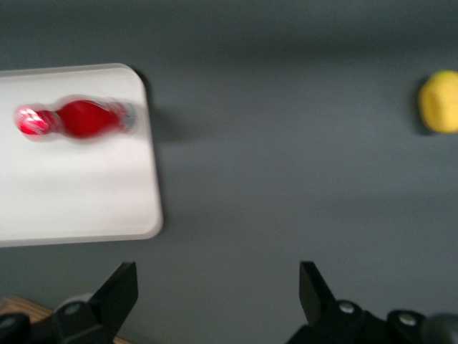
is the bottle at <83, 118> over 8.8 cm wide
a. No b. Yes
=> a
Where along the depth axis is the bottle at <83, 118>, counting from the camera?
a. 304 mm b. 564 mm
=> a
